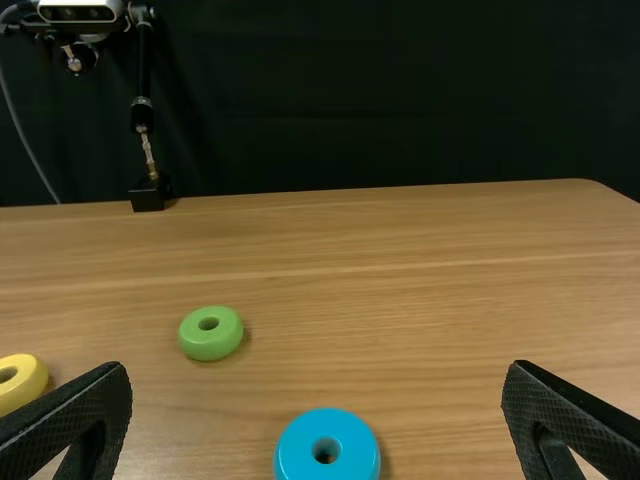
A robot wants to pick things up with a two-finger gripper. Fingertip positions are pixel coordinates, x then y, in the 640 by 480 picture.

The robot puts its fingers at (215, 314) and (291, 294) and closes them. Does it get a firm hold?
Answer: No

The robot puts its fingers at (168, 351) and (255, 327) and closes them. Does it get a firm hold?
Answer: Yes

